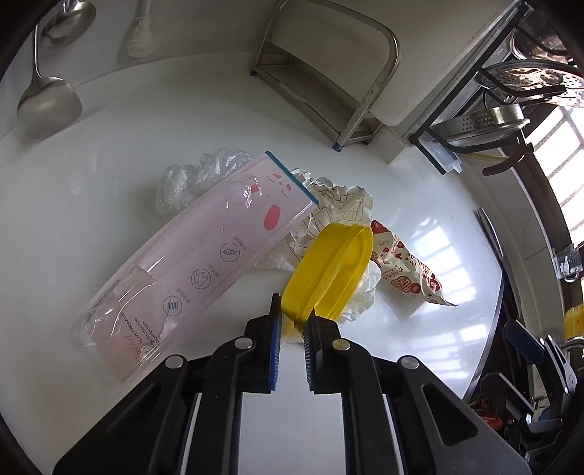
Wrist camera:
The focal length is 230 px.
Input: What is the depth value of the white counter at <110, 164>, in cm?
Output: I'd say 15.1 centimeters.
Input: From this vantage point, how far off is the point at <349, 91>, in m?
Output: Looks like 0.207 meters.
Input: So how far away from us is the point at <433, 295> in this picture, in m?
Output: Close to 0.177 meters.
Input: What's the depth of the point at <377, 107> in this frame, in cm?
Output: That's 19.6 centimeters.
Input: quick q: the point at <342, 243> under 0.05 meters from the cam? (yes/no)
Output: no
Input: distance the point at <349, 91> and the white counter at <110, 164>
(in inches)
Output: ~10.5 inches
